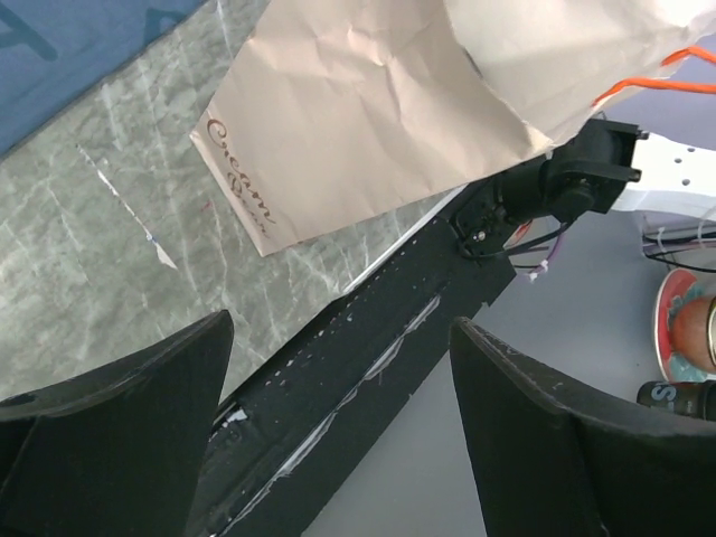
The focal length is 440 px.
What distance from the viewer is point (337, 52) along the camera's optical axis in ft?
0.618

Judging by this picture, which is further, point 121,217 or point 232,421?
point 232,421

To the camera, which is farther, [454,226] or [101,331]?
[454,226]

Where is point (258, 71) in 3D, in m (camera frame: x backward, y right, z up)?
(-0.231, -0.052, 0.106)

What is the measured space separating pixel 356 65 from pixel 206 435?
15.3 cm

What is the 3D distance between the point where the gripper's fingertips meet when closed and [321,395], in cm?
25.4

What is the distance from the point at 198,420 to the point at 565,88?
1.081 feet

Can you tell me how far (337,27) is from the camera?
0.182 metres

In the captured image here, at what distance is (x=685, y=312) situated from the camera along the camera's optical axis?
27.67 inches

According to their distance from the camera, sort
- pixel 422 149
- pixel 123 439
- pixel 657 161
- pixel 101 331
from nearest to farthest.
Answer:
pixel 123 439 → pixel 422 149 → pixel 101 331 → pixel 657 161

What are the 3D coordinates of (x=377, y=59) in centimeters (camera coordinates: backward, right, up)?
(-17.5, 0.8, 8.5)

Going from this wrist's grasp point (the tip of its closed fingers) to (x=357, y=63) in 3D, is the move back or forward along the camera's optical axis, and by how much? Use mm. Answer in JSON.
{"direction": "forward", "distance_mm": 34}

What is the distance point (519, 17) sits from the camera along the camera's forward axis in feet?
1.050

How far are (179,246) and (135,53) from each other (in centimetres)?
14.8

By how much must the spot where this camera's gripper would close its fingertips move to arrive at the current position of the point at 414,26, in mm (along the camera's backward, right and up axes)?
(-4, 26, 104)

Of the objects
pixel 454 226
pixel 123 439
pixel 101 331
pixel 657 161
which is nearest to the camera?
pixel 123 439

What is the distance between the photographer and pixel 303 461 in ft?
1.208

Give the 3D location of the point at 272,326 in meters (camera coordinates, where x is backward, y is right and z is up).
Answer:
(-0.370, -0.071, -0.046)

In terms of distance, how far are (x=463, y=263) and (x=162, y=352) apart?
16.66 inches

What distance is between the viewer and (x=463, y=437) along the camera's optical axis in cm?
46.9

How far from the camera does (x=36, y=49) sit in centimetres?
29.2

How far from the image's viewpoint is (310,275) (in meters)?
0.392

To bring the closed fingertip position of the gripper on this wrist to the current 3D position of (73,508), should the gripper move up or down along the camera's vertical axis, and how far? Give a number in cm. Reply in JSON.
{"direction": "down", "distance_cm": 2.0}

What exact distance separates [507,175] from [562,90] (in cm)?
18.8

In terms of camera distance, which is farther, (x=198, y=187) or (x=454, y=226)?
(x=454, y=226)

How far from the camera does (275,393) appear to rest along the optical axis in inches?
14.34

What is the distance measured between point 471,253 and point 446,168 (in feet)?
1.095
